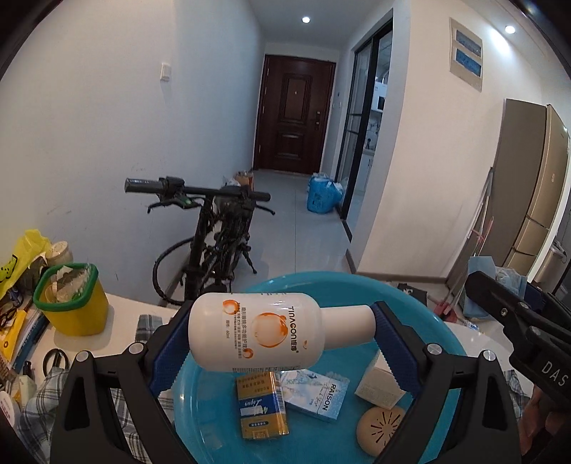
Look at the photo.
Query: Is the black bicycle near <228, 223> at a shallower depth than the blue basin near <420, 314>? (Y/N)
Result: N
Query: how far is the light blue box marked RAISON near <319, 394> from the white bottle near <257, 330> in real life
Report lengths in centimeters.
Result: 21.4 centimeters
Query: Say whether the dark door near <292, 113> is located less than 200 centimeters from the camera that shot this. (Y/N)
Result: N
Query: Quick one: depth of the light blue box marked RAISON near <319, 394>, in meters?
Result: 0.222 meters
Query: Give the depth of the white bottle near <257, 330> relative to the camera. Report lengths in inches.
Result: 3.3 inches
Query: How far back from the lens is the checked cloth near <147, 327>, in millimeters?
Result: 258 millimeters
